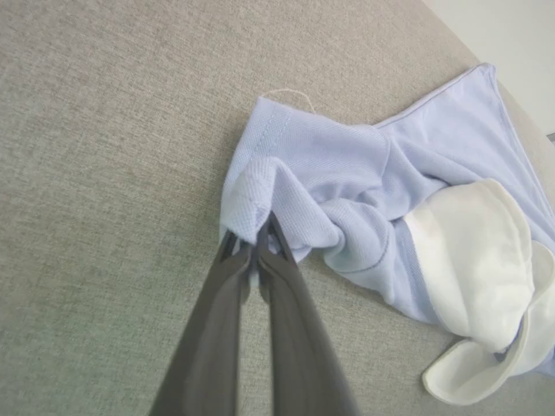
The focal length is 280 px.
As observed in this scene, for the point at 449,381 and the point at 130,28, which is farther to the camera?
the point at 449,381

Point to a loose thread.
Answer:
[304,96]

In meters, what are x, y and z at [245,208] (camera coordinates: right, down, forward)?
(-0.011, 0.000, 0.094)

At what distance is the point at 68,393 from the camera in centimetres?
10.8

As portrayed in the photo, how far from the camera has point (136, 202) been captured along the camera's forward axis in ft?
0.409

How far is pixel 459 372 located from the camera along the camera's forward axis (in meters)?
0.238

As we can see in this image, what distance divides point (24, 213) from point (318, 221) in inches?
4.72

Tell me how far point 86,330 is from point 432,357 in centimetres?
24.2

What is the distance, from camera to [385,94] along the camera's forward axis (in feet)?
0.771

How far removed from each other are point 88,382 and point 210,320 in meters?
0.095

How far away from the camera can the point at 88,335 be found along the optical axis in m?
0.113

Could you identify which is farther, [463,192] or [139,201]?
[463,192]

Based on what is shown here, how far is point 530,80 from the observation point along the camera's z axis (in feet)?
4.029

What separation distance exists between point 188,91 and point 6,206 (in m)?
0.097

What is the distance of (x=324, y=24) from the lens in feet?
0.691

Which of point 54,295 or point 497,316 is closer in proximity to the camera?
point 54,295

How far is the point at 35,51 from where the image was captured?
0.347ft

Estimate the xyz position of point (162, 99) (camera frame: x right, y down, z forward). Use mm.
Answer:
(-57, -54, 134)
